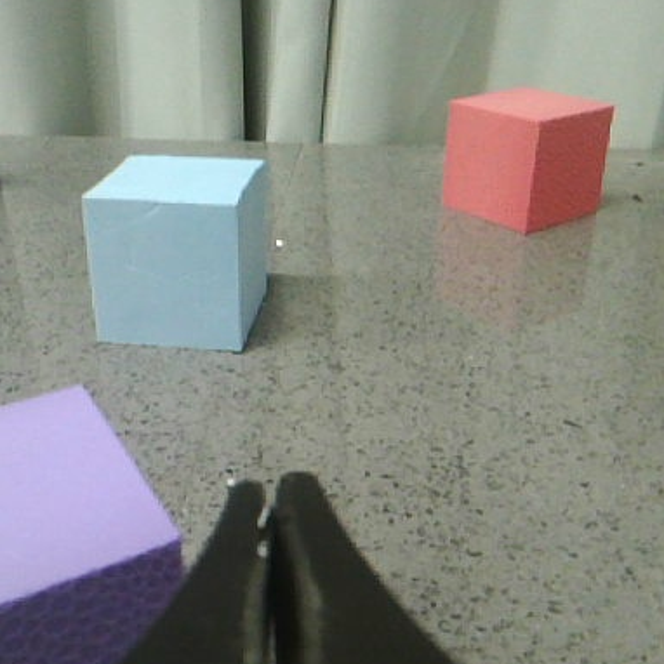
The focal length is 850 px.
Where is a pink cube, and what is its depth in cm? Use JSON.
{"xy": [525, 146], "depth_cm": 43.5}
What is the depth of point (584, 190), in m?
0.464
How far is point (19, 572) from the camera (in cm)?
14.2
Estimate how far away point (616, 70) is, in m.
0.593
